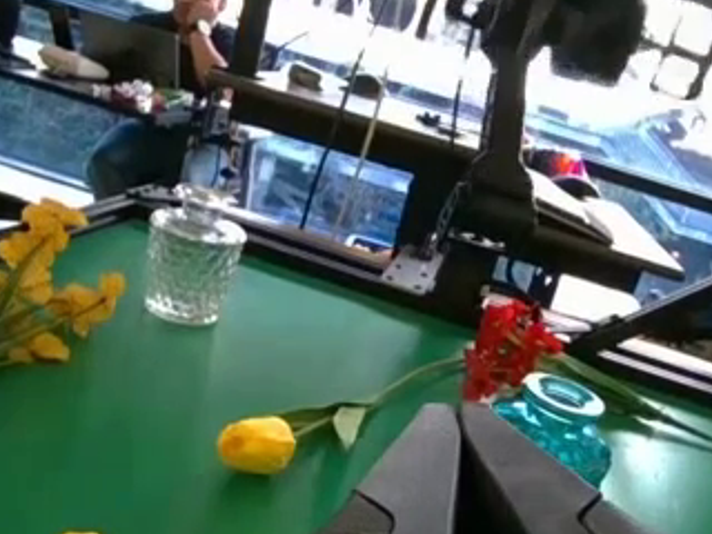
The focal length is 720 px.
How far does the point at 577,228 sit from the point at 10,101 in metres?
3.025

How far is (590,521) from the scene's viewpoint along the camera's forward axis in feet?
0.216

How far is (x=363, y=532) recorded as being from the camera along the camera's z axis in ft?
0.217

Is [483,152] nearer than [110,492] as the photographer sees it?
No

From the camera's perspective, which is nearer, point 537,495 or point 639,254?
point 537,495

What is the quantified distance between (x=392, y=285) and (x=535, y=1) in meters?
0.347

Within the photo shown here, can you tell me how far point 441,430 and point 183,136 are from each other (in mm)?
2292

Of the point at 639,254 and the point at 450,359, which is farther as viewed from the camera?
the point at 639,254

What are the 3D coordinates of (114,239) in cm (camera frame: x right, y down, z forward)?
(-23.2, -2.6, 71.0)

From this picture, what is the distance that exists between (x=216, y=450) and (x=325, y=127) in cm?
74.7

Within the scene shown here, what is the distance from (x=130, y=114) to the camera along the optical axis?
6.383 ft

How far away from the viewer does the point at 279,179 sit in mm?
3071

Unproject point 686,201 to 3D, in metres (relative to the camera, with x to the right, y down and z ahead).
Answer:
(1.570, -0.310, 3.363)

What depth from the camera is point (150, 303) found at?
57.1 cm

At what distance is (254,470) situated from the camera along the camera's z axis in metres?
0.395

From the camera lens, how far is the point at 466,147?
1049 millimetres

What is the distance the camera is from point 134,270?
64.9 centimetres

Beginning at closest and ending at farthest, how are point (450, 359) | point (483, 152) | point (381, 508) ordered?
point (381, 508) → point (450, 359) → point (483, 152)

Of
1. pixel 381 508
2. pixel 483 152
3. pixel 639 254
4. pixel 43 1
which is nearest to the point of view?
pixel 381 508

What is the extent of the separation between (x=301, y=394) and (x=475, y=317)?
0.925 feet

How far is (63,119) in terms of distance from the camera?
331.7 centimetres

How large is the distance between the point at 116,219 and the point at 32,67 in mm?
1606

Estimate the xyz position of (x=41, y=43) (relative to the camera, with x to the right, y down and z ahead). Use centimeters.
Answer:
(-103.8, -73.6, 247.1)
